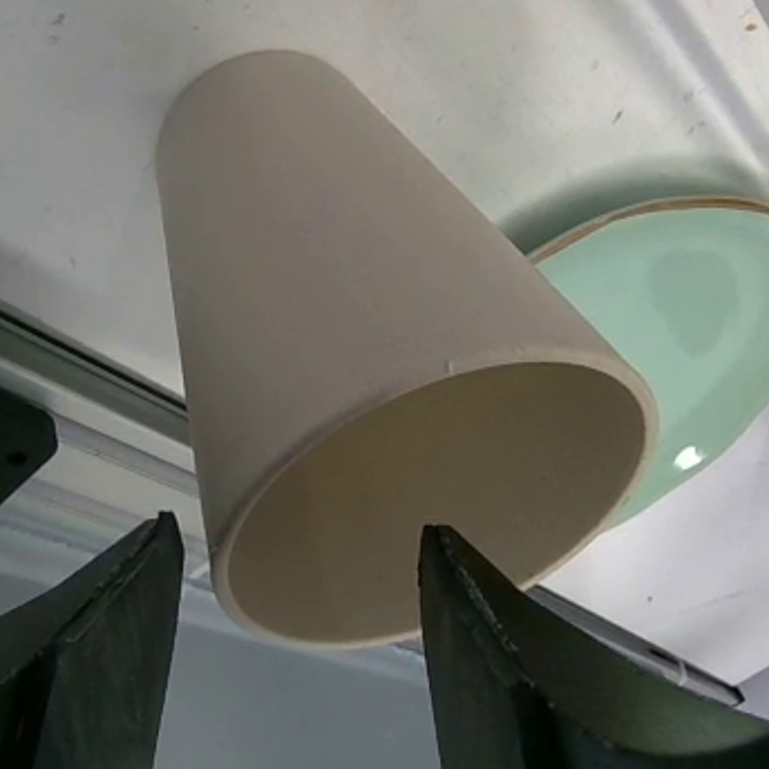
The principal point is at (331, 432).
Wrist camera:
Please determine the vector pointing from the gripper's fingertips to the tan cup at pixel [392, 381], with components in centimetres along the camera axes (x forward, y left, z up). [-2.6, -1.4, 2.5]
